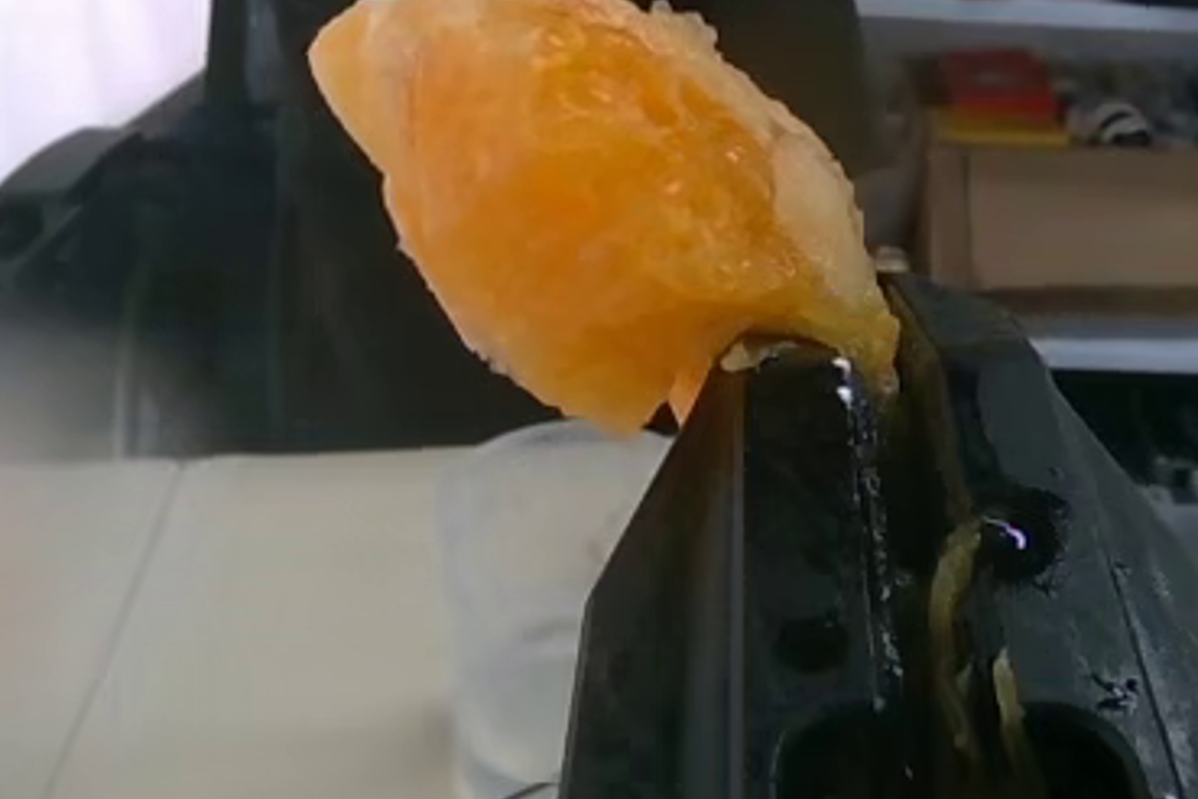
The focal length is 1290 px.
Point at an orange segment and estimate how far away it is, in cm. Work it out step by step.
Position in the image: (615, 212)
Endpoints: (433, 291), (785, 108)
Span in the image = √((785 − 433)² + (291 − 108)²) = 397 px
Actual span ≈ 3.0 cm
Distance = focal length × actual span ÷ span in the image = 1290 × 3.0 ÷ 397 = 9.7 cm
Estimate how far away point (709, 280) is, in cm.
8.8
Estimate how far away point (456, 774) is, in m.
0.430
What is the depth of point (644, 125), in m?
0.090
